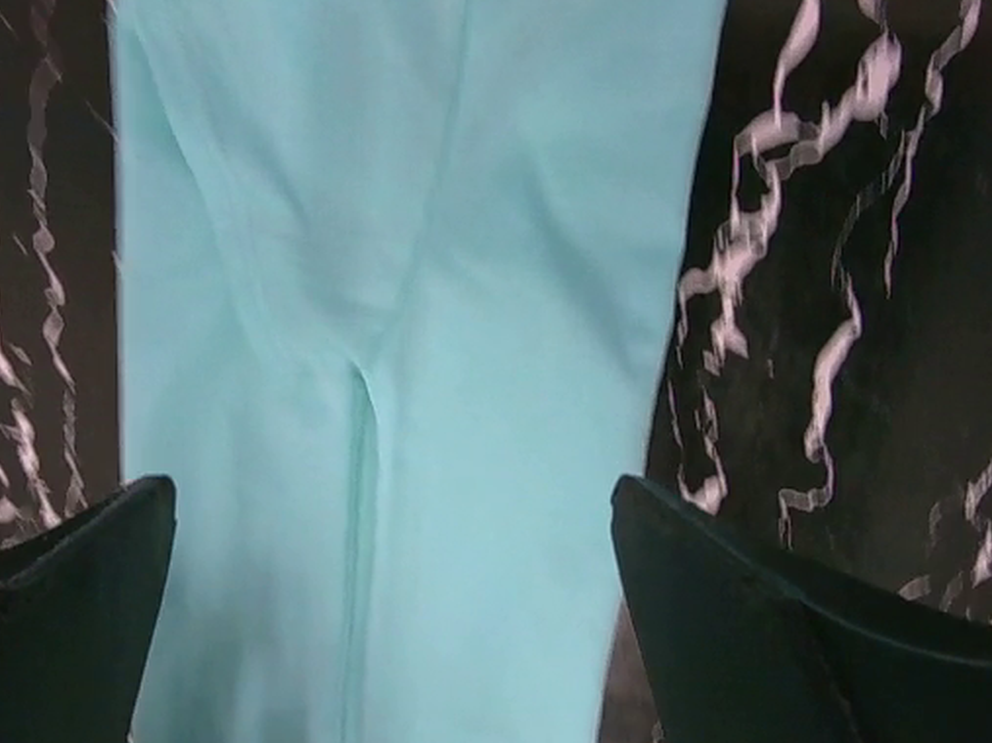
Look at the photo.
(1) how far is the teal cloth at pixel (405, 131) off the gripper centerline, left or right? Answer in centimeters. Format: JSON Use signs: + is right.
Solution: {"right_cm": 0.5}
(2) gripper pushed 40 cm where it points... still short of the teal cloth? Format: JSON
Solution: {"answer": false}
